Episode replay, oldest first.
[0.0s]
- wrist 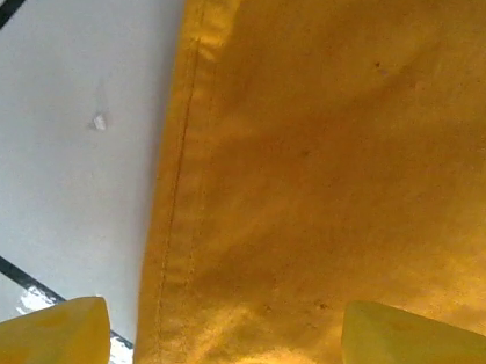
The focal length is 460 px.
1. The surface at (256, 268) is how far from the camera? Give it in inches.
5.4
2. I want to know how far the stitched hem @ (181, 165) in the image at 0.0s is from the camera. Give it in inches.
5.1
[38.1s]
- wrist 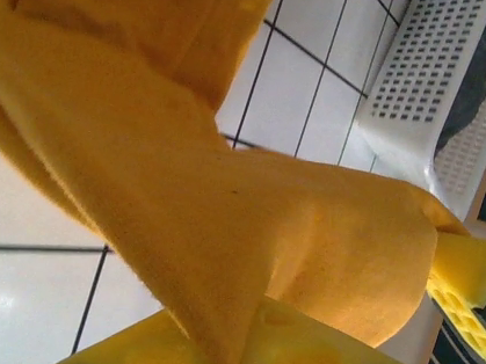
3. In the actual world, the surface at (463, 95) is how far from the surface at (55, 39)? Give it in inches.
20.4
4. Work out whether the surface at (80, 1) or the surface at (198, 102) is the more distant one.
surface at (198, 102)
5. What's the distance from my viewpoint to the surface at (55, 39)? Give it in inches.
8.7
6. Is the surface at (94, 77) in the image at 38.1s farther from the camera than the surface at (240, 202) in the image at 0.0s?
yes
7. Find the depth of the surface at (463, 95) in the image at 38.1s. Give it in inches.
22.9
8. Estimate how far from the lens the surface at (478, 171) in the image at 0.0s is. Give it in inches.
5.6
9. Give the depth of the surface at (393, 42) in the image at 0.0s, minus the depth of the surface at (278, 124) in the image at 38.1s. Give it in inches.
-11.7
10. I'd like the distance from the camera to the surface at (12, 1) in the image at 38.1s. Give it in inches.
8.3
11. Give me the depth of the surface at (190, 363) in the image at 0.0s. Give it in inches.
5.3
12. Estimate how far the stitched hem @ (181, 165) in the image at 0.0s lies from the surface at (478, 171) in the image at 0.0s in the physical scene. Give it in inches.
3.5
